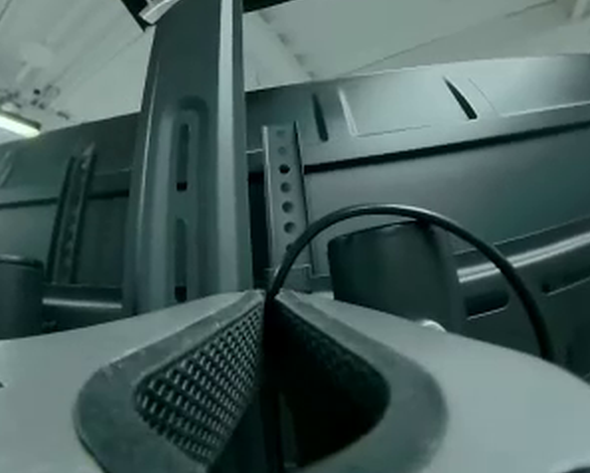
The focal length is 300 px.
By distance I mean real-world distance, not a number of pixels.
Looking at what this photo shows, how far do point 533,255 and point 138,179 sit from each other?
0.247 m

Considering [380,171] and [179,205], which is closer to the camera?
[179,205]

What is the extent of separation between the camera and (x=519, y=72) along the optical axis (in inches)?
11.39

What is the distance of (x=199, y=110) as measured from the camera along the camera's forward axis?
0.555 ft

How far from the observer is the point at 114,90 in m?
1.853

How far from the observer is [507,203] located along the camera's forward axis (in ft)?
0.785

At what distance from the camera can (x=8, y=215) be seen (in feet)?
0.965

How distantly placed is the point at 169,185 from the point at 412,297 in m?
0.138

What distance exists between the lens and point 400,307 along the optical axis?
11.9 centimetres

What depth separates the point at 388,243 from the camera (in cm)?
12.2

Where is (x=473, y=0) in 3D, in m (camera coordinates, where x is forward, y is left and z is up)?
(1.404, -1.229, 1.436)

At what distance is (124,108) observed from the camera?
2099 millimetres

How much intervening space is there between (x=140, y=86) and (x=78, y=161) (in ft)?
6.917

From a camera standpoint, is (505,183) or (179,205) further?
(505,183)

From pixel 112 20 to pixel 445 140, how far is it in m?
1.881

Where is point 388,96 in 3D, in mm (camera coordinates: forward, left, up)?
(295, -105, 147)

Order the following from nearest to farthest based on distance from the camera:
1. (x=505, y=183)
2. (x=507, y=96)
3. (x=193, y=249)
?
(x=193, y=249) < (x=505, y=183) < (x=507, y=96)

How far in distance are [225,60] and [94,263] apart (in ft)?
0.733

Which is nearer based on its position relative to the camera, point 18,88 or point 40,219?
point 40,219

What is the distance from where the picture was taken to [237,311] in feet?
0.353

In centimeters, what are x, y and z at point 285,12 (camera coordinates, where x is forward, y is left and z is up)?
(140.7, 4.4, 127.3)

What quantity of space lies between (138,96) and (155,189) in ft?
7.809

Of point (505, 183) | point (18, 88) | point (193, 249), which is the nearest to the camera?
point (193, 249)
